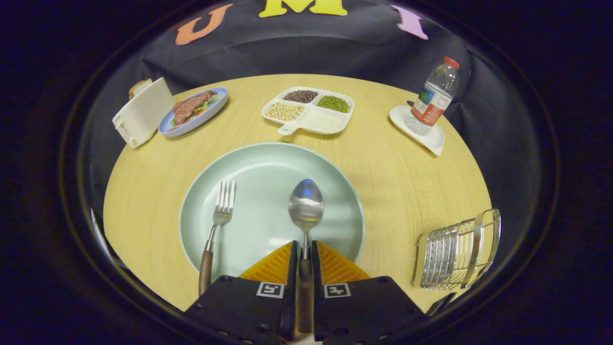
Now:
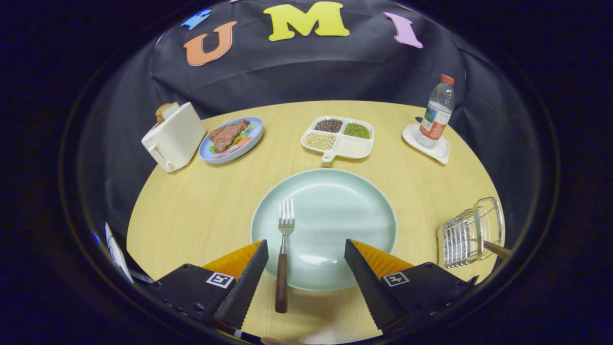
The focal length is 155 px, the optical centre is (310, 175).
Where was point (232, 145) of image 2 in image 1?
[191, 117]
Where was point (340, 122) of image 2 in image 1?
[315, 94]
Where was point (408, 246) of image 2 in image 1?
[378, 252]
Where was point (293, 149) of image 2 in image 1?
[253, 120]
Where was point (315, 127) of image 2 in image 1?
[284, 97]
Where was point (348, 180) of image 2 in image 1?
[307, 160]
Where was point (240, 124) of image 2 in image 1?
[205, 95]
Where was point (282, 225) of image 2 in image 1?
[218, 213]
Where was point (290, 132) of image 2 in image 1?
[256, 102]
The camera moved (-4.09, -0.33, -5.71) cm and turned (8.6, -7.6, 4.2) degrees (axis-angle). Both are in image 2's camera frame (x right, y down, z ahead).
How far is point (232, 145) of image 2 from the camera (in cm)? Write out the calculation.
In image 1: (191, 117)
Lens distortion: too large to triangulate
Depth ≈ 36.0 cm
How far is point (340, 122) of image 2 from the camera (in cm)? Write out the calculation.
In image 1: (315, 94)
Lens distortion: too large to triangulate
Depth ≈ 38.9 cm
